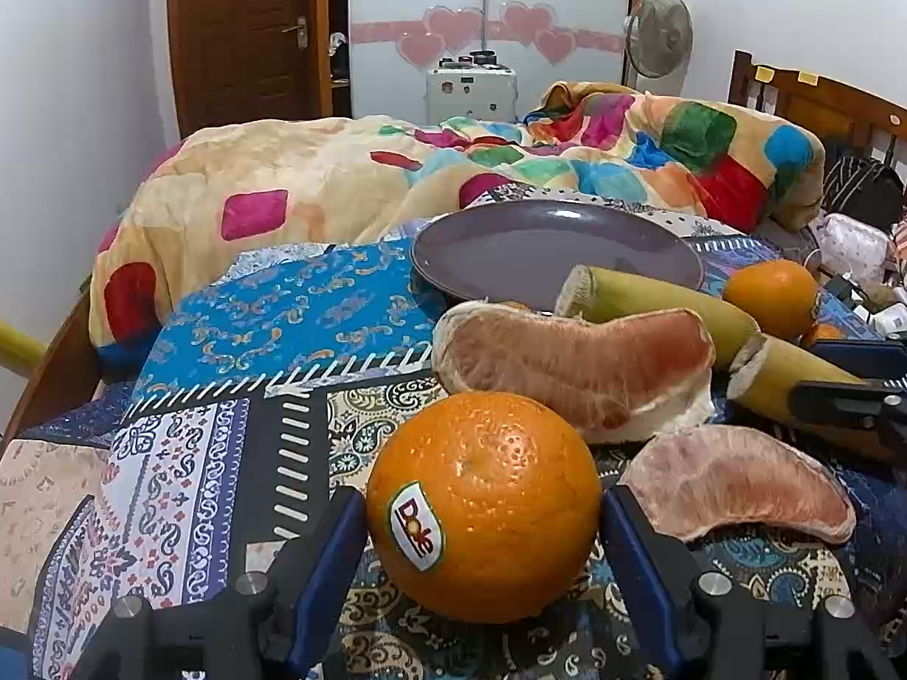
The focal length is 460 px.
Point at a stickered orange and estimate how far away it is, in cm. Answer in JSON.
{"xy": [485, 490], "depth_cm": 10.0}
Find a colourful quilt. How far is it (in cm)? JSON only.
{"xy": [231, 190], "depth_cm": 51.3}
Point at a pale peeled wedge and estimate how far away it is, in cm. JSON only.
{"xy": [632, 377], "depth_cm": 16.7}
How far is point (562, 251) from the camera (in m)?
0.318
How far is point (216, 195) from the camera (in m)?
0.510
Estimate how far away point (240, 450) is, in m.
0.177
